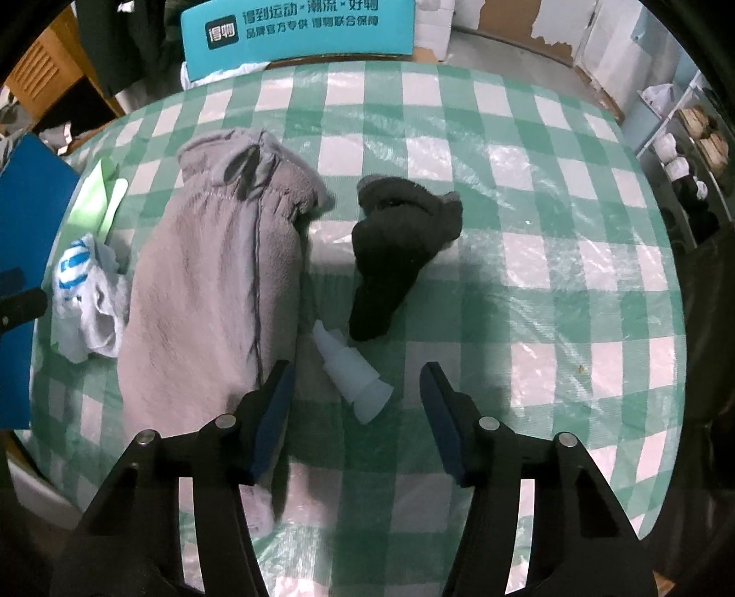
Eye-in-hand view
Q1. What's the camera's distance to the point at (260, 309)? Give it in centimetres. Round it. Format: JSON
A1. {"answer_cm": 12}

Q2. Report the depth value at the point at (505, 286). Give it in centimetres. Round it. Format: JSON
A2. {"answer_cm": 15}

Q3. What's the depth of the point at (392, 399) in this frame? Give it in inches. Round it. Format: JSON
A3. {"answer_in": 5}

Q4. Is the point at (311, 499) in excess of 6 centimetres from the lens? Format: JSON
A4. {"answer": true}

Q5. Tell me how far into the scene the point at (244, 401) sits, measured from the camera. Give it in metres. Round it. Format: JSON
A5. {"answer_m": 0.09}

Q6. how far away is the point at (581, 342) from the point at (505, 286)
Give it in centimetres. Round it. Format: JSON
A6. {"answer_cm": 6}

